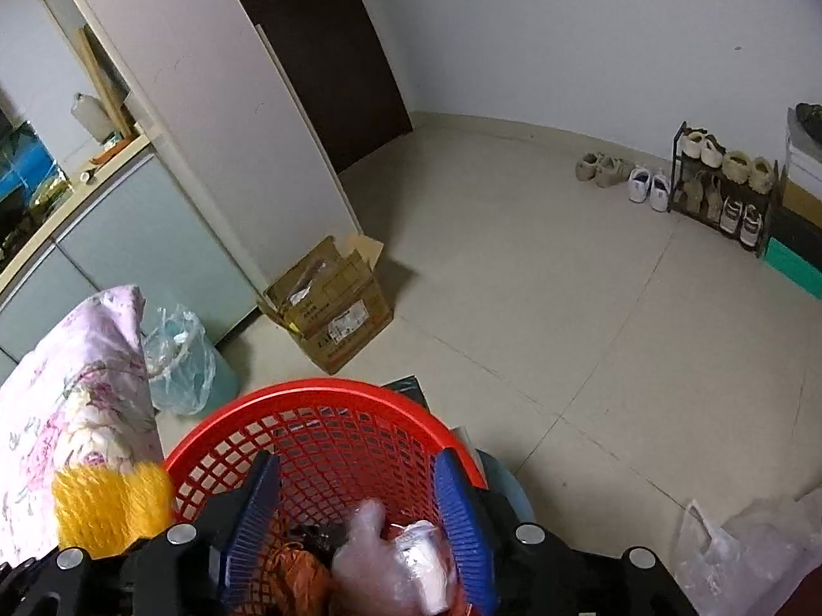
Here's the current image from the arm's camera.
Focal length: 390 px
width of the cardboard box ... 30cm
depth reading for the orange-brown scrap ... 26cm
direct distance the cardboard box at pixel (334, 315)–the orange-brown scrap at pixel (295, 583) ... 81cm
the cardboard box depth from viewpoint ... 102cm
